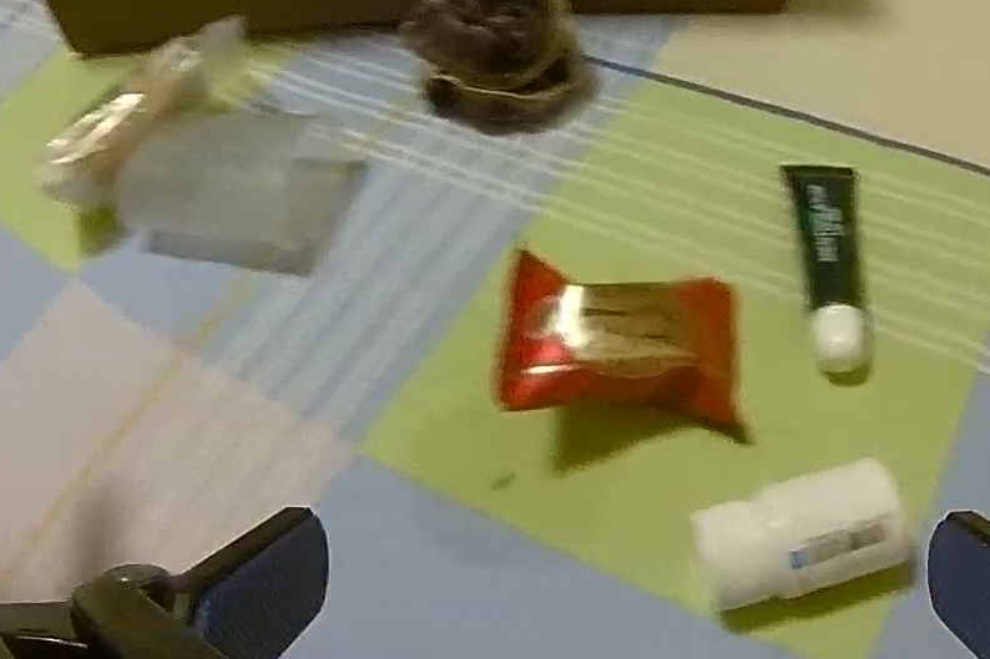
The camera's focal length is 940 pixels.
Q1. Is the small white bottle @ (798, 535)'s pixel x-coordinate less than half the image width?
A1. No

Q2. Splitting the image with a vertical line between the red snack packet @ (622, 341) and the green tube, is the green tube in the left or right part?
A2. Right

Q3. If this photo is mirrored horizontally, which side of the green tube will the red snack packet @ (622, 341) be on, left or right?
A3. Right

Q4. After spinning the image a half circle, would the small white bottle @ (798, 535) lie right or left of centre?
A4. Left

